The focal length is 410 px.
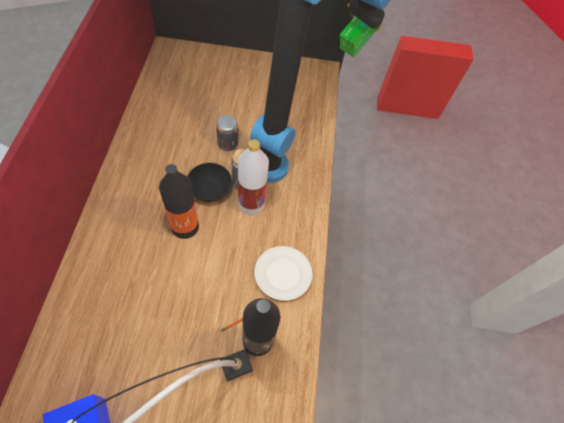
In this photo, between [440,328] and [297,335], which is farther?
[440,328]

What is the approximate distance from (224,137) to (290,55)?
0.454 m

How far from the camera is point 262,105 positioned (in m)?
1.605

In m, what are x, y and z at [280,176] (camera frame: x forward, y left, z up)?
(1.404, 0.005, 0.119)

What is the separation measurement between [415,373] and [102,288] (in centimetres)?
155.4

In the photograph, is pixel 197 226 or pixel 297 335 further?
pixel 197 226

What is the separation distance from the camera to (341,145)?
2716mm

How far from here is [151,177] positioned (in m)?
1.393

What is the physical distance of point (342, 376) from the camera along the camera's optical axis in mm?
1976

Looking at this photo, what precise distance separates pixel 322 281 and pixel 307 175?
39.6cm

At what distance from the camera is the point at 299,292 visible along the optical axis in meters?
1.214

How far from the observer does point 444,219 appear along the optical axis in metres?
2.493

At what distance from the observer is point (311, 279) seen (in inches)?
48.62

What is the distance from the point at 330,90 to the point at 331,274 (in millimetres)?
1009

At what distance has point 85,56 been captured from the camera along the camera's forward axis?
1.193 metres

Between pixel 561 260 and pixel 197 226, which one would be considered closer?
pixel 197 226

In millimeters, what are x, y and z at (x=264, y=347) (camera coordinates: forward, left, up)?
(1043, 46, -350)
